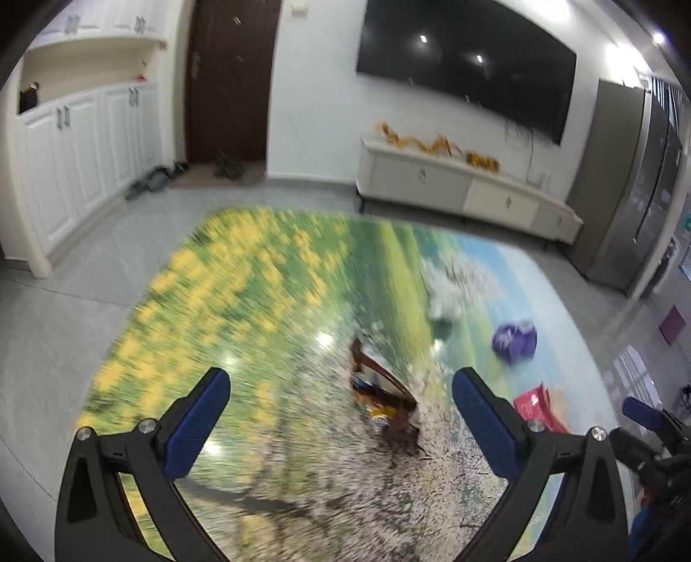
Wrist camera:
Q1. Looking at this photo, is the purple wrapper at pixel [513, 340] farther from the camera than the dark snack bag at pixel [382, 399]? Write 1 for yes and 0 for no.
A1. 1

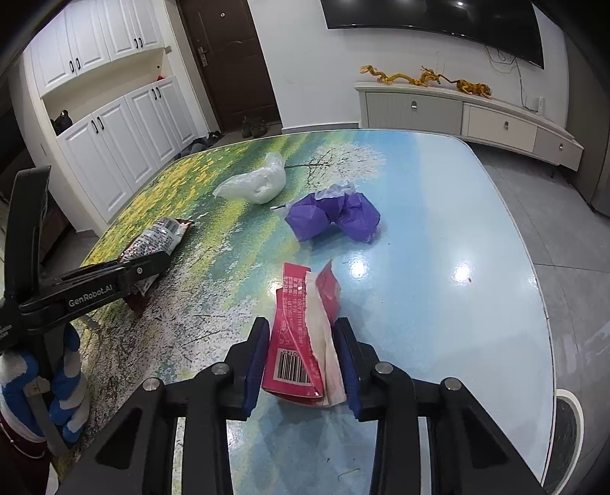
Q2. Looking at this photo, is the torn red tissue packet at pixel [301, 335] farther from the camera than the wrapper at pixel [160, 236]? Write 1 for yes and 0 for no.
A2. 0

